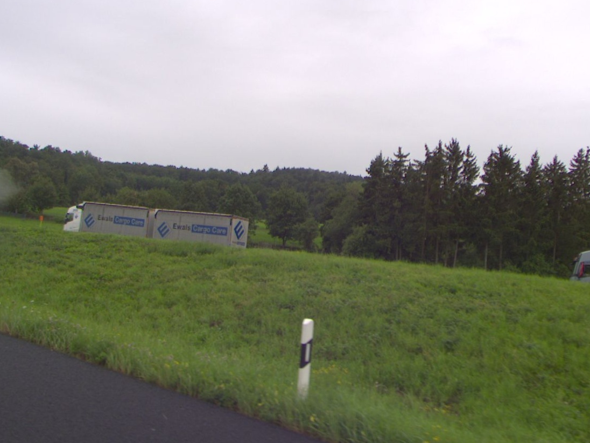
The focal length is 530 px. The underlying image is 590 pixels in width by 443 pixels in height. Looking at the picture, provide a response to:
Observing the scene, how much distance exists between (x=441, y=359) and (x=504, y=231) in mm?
57661

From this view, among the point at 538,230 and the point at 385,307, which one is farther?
the point at 538,230

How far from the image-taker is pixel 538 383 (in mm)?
7730

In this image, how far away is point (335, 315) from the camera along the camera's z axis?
10.2 metres

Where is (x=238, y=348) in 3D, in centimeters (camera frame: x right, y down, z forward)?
(-100, 215, 923)

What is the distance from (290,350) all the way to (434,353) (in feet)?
8.00

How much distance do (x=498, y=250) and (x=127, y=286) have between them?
203ft

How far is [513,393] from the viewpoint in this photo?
284 inches

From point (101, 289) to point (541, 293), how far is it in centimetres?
1051

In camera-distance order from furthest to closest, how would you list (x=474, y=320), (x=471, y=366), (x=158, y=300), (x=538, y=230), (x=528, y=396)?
(x=538, y=230) → (x=158, y=300) → (x=474, y=320) → (x=471, y=366) → (x=528, y=396)

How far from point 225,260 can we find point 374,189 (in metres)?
59.9

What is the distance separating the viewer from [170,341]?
9243 mm

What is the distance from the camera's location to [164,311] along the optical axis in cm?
1128

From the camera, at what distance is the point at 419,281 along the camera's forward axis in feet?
42.7

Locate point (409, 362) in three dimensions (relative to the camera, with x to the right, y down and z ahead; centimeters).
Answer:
(186, 222, 845)

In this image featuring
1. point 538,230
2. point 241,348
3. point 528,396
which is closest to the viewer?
point 528,396

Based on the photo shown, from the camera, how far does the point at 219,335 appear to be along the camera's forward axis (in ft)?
32.2

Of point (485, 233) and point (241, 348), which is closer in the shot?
point (241, 348)

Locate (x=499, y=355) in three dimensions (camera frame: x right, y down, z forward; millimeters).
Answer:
(3358, 2120, 8476)

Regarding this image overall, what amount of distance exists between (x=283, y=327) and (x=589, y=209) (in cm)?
7213

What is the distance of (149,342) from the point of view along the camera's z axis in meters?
8.49

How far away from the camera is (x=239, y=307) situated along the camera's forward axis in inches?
445

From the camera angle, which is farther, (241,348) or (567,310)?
(567,310)
